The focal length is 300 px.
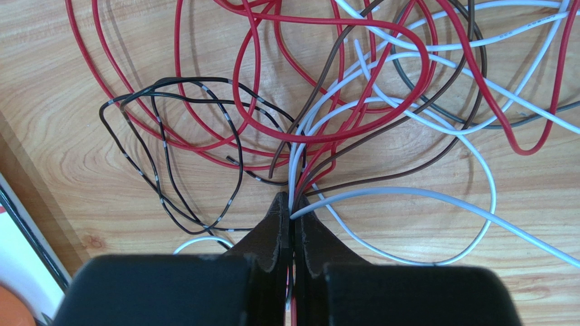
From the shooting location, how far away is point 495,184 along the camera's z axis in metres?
0.138

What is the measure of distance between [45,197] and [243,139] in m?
0.127

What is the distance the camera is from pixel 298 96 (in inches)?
5.11

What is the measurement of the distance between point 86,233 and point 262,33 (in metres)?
0.159

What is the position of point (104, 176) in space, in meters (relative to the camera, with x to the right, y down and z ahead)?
(-0.103, 0.006, 0.158)

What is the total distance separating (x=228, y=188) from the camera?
153 millimetres

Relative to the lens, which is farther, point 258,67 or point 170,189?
point 170,189

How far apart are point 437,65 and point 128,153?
151 millimetres

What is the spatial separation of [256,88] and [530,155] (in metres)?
0.125

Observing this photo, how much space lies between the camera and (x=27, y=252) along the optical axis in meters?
0.182

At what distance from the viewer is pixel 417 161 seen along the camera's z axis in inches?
5.39

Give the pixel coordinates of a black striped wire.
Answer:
[170,136]

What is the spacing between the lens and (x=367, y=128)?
0.107 m

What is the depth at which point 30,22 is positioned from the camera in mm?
128

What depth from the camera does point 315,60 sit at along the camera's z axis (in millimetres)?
123

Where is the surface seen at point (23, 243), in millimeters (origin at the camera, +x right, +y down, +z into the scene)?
(-167, 48, 179)

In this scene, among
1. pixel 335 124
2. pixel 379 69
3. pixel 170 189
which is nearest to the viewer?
pixel 379 69

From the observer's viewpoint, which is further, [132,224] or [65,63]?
[132,224]
